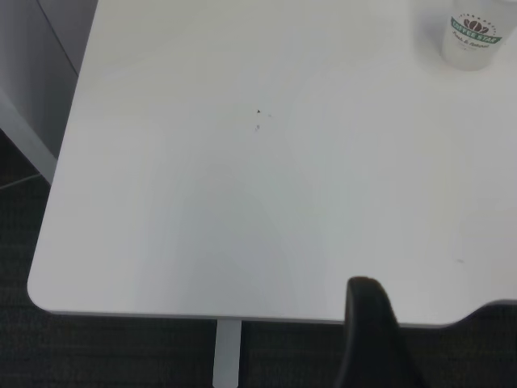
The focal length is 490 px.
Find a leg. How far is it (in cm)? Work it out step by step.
Position in the image: (227, 357)
Edge pixels: (215, 353), (239, 354)
Size in pixels = √((239 − 215)² + (354 − 353)²) = 24 px
True size ≈ 6.6 cm
Distance = focal length × true size ÷ size in pixels = 490 × 6.6 ÷ 24 = 134.8 cm
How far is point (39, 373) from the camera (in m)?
1.381
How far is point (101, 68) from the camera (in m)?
0.597
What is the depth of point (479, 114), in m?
0.552
